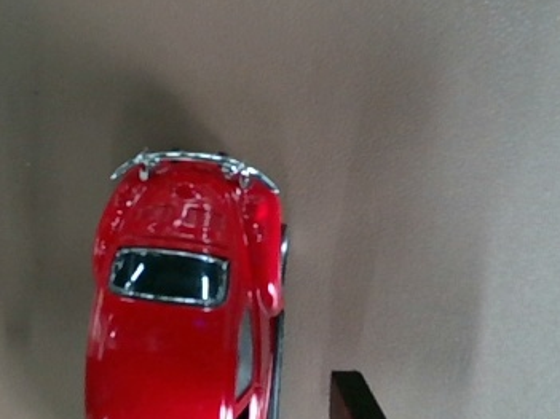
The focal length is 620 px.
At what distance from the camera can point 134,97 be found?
0.148 meters

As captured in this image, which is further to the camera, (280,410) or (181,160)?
(280,410)

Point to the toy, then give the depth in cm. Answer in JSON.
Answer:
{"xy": [179, 356], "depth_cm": 12.7}

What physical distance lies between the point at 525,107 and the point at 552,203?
22 millimetres

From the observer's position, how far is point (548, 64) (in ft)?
0.447

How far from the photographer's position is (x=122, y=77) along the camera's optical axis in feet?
0.481

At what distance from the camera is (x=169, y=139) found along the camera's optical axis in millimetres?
150

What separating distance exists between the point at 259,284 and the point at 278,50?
0.053 meters

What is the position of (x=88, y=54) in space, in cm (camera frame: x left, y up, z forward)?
(4.7, 3.8, 14.6)

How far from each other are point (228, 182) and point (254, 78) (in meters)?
0.027

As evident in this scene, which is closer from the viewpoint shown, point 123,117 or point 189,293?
point 189,293

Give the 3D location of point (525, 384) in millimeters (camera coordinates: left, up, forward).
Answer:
(-56, -40, 156)

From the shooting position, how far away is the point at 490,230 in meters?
0.147

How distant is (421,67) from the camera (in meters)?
0.139

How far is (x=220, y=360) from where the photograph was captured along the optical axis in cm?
12.9

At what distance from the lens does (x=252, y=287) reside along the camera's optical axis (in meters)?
0.134

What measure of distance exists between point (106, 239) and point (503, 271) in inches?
3.54
